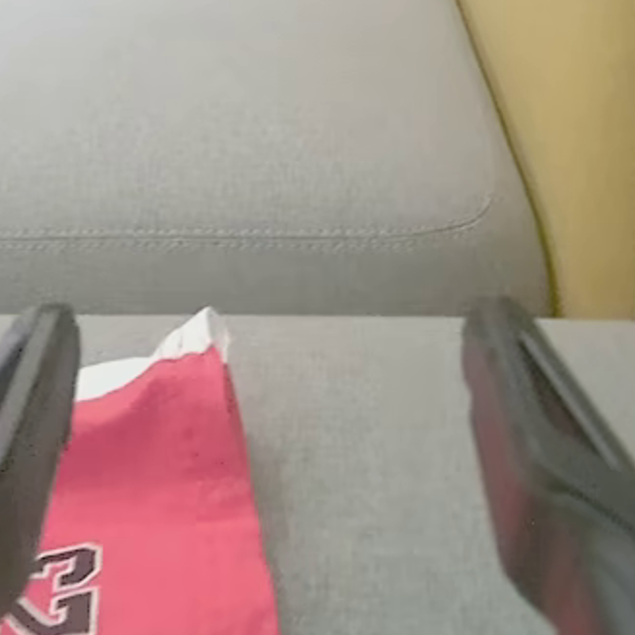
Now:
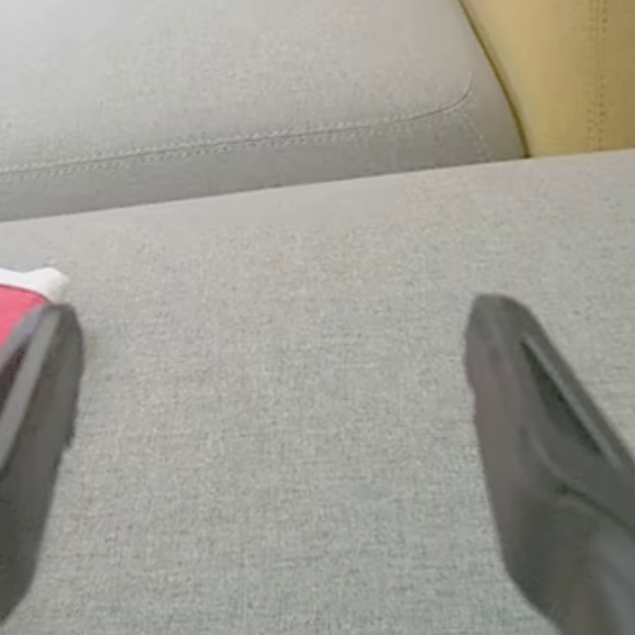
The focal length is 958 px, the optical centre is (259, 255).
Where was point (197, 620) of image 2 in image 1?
out of view
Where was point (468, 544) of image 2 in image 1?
out of view
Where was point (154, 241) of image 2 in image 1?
hidden
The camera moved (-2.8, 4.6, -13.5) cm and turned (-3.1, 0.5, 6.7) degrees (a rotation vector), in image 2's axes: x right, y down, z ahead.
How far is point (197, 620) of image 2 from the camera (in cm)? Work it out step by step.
Match in image 1: out of view, so can't triangulate
Estimated depth ≈ 26.9 cm
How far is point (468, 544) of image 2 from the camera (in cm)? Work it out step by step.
Match in image 1: out of view, so can't triangulate
Estimated depth ≈ 27.6 cm
